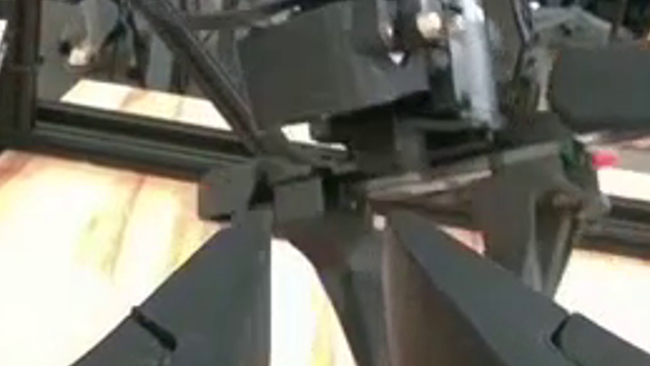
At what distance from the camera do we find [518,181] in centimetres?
26.6

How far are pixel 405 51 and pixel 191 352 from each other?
7.48 inches

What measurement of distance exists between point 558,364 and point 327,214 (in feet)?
0.71

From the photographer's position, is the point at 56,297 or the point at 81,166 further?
the point at 81,166

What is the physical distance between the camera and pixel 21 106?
62.9cm

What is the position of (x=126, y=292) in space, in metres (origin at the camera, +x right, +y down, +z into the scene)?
(-0.122, 0.066, 0.498)

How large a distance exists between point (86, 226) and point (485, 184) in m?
0.36

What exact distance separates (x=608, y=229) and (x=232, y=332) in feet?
2.04

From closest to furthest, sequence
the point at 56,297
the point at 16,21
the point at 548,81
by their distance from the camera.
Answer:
1. the point at 548,81
2. the point at 56,297
3. the point at 16,21

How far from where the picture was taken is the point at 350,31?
0.791 ft

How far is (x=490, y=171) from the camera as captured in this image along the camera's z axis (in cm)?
26.9

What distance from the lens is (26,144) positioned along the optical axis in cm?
64.1

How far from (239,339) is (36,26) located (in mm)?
595

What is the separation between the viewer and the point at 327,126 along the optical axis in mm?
271

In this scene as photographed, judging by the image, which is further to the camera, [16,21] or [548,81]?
[16,21]

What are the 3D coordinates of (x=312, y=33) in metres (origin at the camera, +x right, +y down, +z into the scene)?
(-0.004, -0.045, 0.245)

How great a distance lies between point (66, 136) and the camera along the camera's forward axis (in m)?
0.65

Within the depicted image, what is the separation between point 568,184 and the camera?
0.859 ft

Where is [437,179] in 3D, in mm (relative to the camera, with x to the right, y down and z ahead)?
(37, -2, 274)

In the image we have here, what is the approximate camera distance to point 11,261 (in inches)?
19.82

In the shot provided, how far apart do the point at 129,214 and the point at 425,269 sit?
51.4cm

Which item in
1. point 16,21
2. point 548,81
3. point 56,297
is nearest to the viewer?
point 548,81
